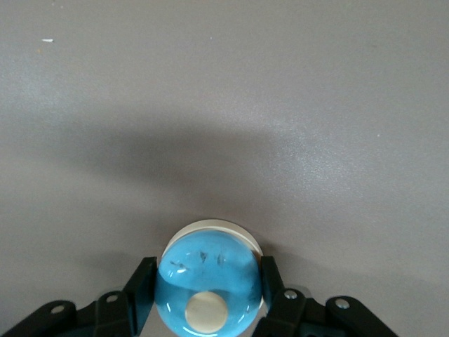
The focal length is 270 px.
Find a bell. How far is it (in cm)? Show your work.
Position in the image: (208, 274)
Endpoints: (156, 278), (261, 278)
Size in pixels = 261 - 156 = 105 px
Real size ~ 5.3 cm
Distance from the camera = focal length * real size / size in pixels = 270 * 5.3 / 105 = 13.6 cm
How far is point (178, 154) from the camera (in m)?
0.159
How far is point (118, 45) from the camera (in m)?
0.157
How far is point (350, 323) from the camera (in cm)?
9.3
